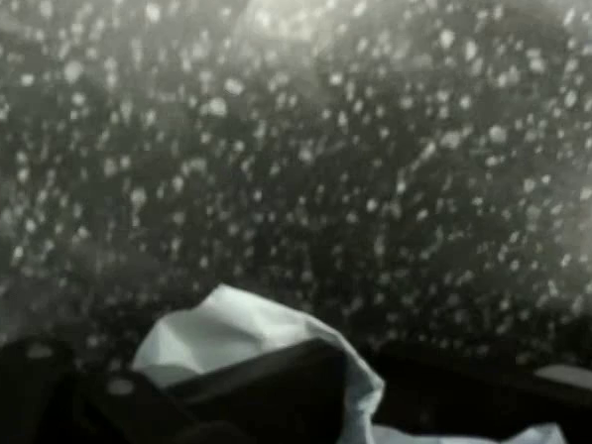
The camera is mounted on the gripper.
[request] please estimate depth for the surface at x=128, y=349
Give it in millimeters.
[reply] Roughly 141 millimeters from the viewpoint.
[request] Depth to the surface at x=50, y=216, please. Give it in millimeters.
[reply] 135 millimeters.
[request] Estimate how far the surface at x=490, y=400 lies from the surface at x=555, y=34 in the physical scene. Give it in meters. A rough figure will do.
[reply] Roughly 0.07 meters.
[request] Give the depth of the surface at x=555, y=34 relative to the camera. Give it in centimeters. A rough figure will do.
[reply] 14 centimeters or so.
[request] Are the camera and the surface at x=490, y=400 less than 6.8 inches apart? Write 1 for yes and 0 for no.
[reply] 1
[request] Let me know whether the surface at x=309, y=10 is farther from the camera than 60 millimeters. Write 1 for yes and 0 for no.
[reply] 1
